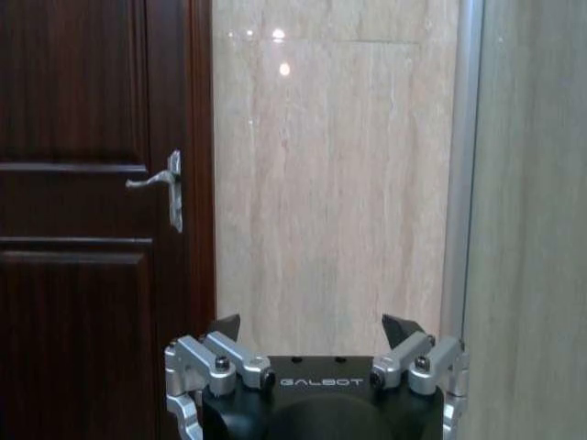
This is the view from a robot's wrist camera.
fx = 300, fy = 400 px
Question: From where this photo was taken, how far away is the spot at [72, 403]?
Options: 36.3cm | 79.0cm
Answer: 79.0cm

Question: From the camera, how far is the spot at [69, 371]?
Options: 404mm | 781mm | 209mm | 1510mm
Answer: 781mm

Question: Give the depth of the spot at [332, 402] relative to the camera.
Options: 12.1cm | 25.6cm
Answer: 12.1cm

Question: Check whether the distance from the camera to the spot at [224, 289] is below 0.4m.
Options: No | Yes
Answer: No

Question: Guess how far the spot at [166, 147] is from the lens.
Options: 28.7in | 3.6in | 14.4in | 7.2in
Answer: 28.7in

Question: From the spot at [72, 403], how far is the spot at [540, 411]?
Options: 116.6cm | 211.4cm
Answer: 116.6cm

